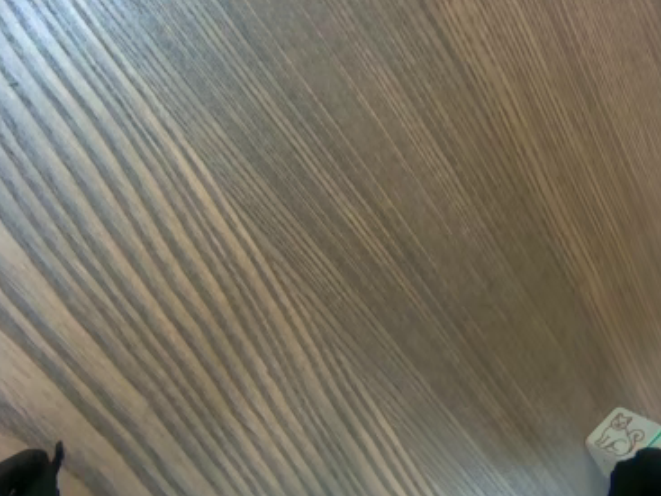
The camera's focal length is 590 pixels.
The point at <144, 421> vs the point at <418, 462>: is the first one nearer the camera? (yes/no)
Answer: Yes.
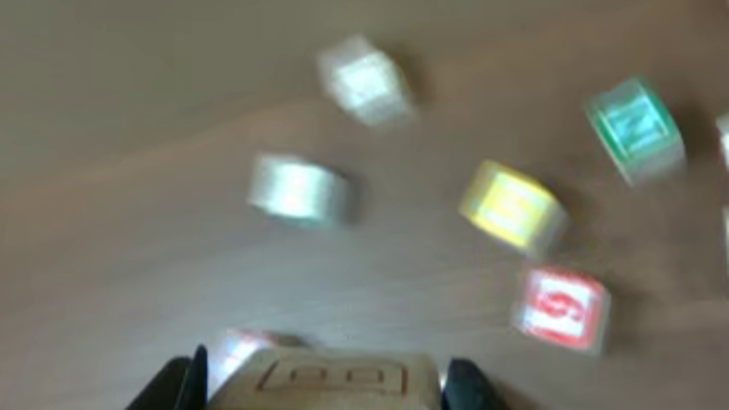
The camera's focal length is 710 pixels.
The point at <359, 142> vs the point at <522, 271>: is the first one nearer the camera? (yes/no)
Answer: No.
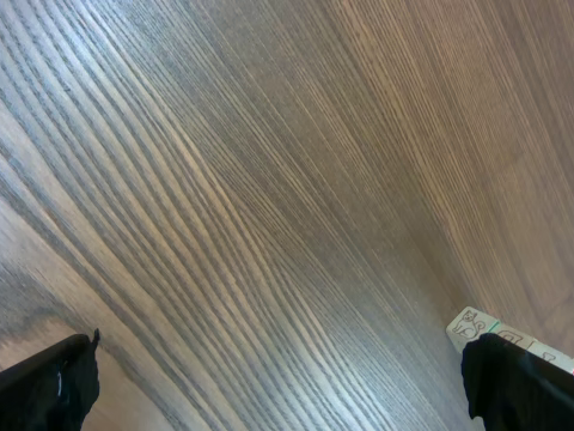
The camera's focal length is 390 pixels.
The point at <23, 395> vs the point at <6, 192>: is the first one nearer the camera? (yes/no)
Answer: Yes.
